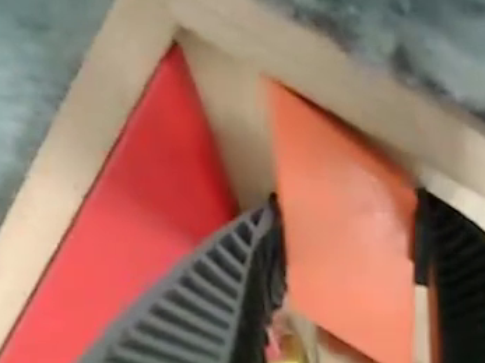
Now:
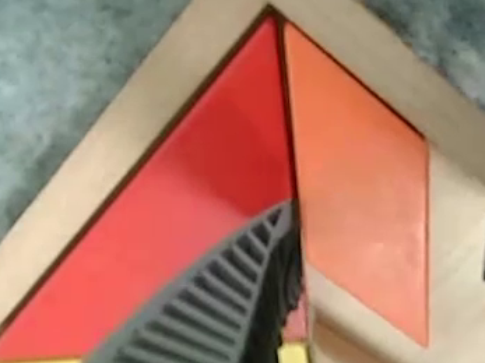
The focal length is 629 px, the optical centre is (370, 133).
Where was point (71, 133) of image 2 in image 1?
[17, 162]
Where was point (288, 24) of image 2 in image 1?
moved
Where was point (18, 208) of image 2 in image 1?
out of view
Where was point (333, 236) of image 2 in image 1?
[314, 237]
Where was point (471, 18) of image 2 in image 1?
out of view
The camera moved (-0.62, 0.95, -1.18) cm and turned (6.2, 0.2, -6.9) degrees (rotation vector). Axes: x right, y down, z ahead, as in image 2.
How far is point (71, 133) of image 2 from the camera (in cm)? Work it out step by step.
Same point in image 1: (17, 162)
Lens distortion: small
With the camera's turn undone = (17, 162) rotated by (-6.2, -0.2, 6.9) degrees = (6, 187)
Shift in x = 6 - 71 = -65 px
Pixels from centre = 6 - 370 = -364 px
Depth = (focal length * move right - pixels from centre * move ahead) / shift = (629 * (-0.62) - (-364) * (-1.18)) / (-65) = (-389.98 - 429.52) / (-65) = -819.5 / (-65) = 12.6 cm
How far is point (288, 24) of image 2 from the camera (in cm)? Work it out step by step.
Same point in image 1: it moved, so can't triangulate
Depth: about 10.8 cm
